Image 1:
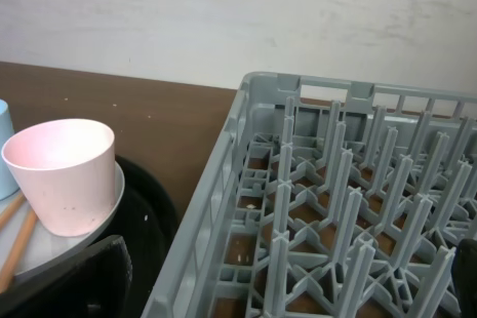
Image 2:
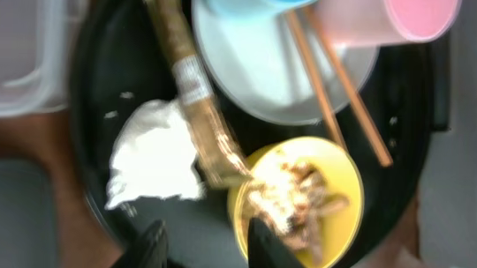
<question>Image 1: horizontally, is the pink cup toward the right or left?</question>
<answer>left</answer>
